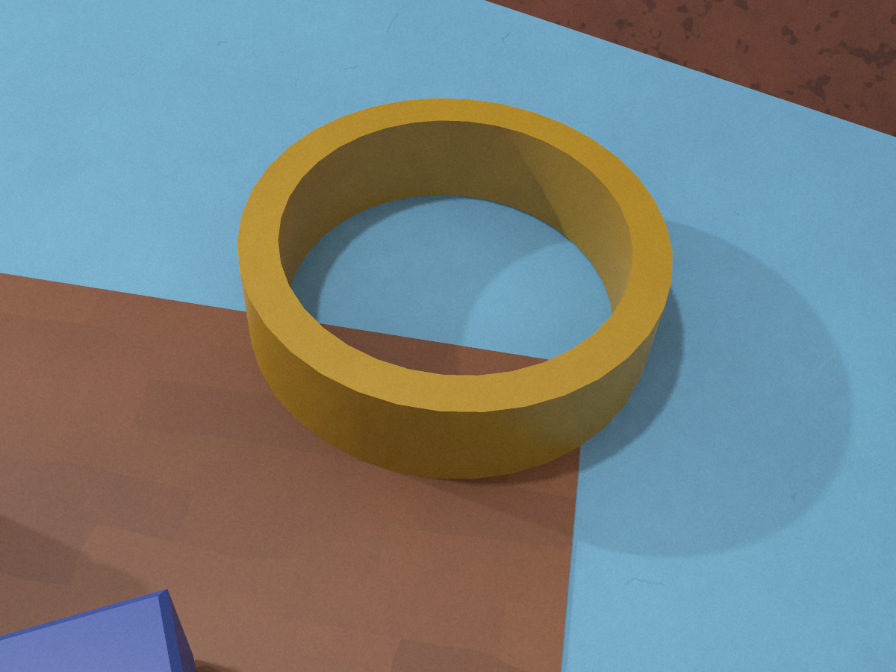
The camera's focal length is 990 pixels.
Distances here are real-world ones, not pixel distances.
measured distance point (258, 166) to point (450, 417): 10.7 cm
point (450, 417) distance from viewpoint: 18.6 cm
point (403, 488) camera distance: 20.1 cm
